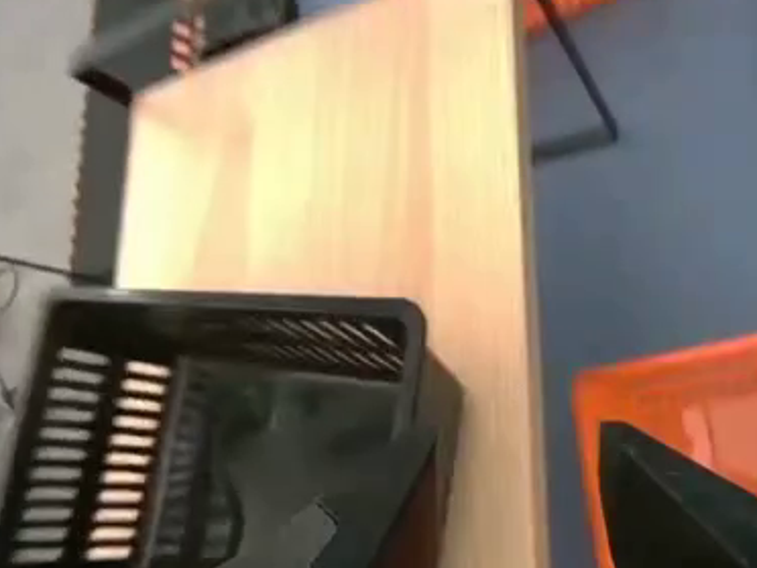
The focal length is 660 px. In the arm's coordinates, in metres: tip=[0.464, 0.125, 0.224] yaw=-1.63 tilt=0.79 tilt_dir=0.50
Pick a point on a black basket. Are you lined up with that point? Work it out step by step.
Black basket: at (180, 375)
Where the gripper would land if lowered straight down: (717, 514)
Gap right in the image ≈ -0.171 m
Gap up in the image ≈ 0.051 m
Image right, in the arm's axes = (cos(yaw), sin(yaw)) = (cos(-1.63), sin(-1.63)) = (-0.059, -0.998)
Image up, in the arm's axes = (-sin(yaw), cos(yaw)) = (0.998, -0.059)
Move = gap right × image right + gap up × image up = -0.171 × (-0.059, -0.998) + 0.051 × (0.998, -0.059) = (0.061, 0.168) m
New position = tip + move = (0.464, 0.125) + (0.061, 0.168) = (0.525, 0.293) m
Distance to move = √(0.061² + 0.168²) = 0.179 m
Lined up (within 0.02 m)? 0.179 ≥ 0.02, so no
